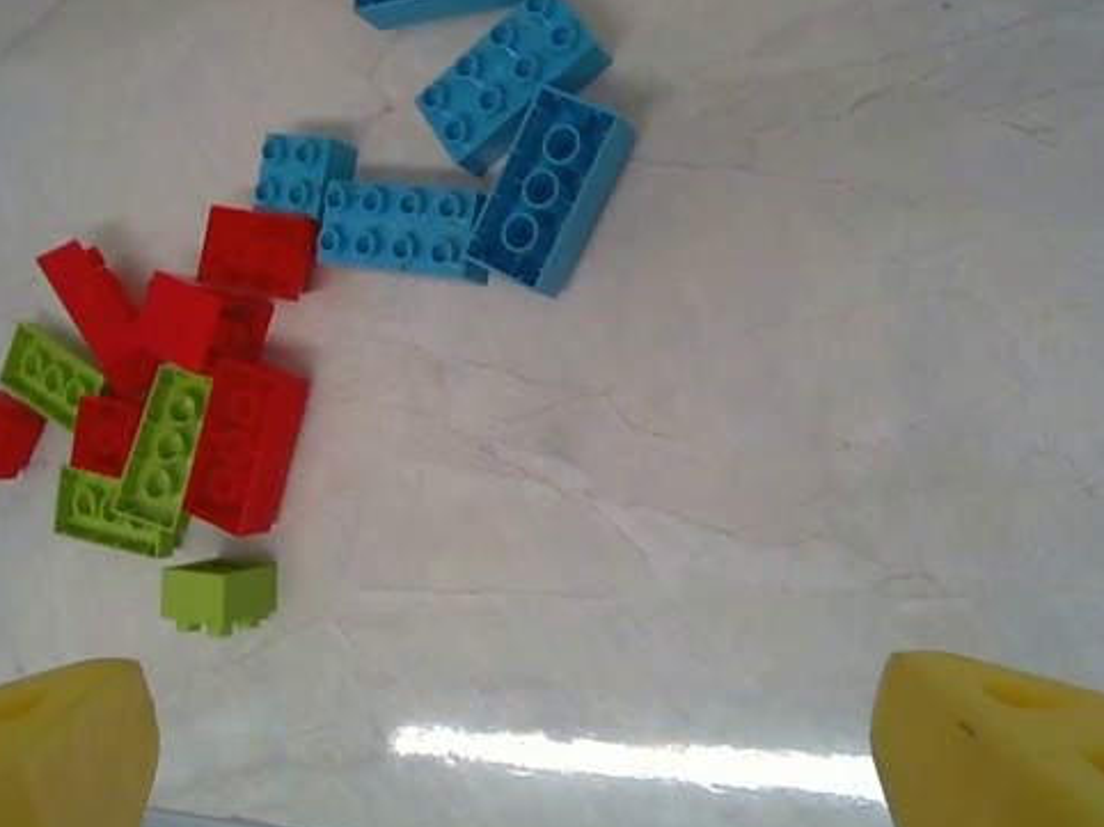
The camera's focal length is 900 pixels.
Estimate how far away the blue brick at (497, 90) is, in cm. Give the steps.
Actual size ~ 6.3 cm
Edge pixels: (440, 140), (581, 19)
Size in the image = sqrt((581 - 440)**2 + (140 - 19)**2) = 186 px
Depth = focal length * actual size / size in the image = 900 * 6.3 / 186 = 30.5 cm
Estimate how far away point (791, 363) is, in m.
0.284
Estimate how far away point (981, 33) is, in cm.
26.6
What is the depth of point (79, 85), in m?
0.430
